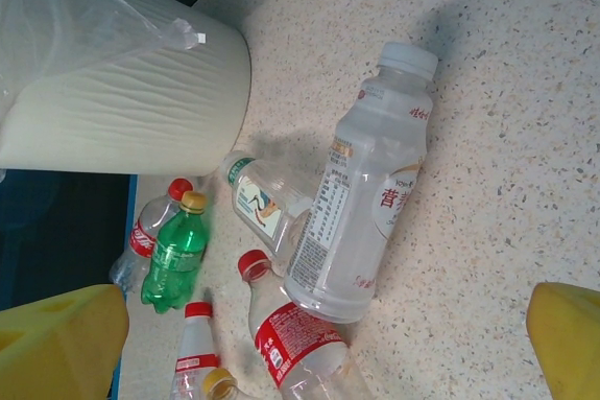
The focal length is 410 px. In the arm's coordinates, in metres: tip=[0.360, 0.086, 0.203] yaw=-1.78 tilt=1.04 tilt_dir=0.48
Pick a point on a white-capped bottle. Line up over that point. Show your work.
White-capped bottle: pixel (379, 146)
Spot straight below the gripper: (588, 281)
Offset right in the image ≈ -0.091 m
Offset up in the image ≈ 0.085 m
Image right, in the arm's axes = (cos(yaw), sin(yaw)) = (cos(-1.78), sin(-1.78)) = (-0.208, -0.978)
Image up, in the arm's axes = (-sin(yaw), cos(yaw)) = (0.978, -0.208)
Move = offset right × image right + offset up × image up = -0.091 × (-0.208, -0.978) + 0.085 × (0.978, -0.208) = (0.102, 0.071) m
Goal = tip + move = (0.360, 0.086) + (0.102, 0.071) = (0.462, 0.157) m
Length of the move = √(0.102² + 0.071²) = 0.124 m
Already lined up (within 0.02 m)? 0.124 ≥ 0.02, so no
